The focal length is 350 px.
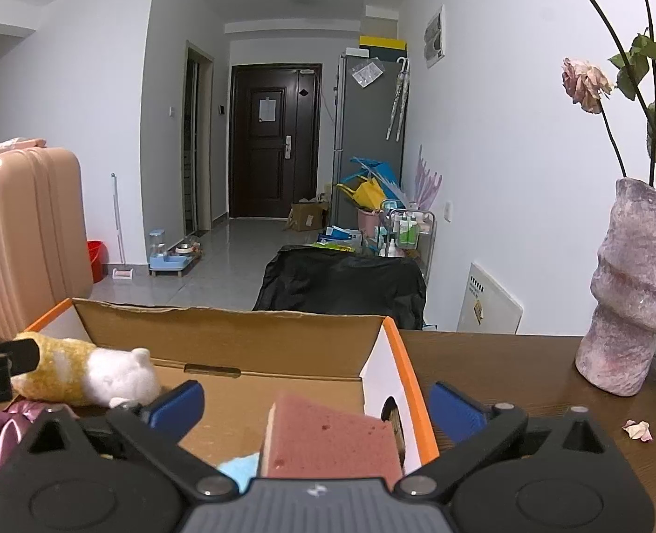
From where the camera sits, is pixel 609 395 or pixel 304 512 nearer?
pixel 304 512

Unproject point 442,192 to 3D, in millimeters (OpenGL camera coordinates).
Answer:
(586, 388, -1687)

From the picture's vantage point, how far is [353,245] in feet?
8.301

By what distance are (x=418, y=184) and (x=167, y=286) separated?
1.925 m

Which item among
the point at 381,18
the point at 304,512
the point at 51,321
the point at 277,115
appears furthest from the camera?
the point at 277,115

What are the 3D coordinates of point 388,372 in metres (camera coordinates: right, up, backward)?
(0.046, -0.078, -0.247)

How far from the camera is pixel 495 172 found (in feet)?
3.650

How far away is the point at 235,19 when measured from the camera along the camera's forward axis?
11.128 ft

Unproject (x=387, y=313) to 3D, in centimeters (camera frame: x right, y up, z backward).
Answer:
(17.9, -14.0, -102.2)

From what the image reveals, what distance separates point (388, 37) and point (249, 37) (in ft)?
6.339

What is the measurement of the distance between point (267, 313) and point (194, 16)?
11.974 ft

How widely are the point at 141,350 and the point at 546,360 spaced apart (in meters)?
0.436

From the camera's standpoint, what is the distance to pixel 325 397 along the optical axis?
289mm

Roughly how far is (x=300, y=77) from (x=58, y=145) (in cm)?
298.2

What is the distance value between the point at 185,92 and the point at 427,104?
2.342m

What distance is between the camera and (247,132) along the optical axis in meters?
4.207

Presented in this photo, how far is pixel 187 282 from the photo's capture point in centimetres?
251.6

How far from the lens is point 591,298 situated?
0.599 meters

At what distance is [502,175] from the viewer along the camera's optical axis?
105.6 cm

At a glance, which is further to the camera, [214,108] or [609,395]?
[214,108]

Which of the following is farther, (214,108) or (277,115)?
(277,115)

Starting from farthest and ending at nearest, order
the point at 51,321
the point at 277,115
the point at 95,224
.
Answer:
1. the point at 277,115
2. the point at 95,224
3. the point at 51,321

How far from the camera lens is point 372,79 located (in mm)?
2457
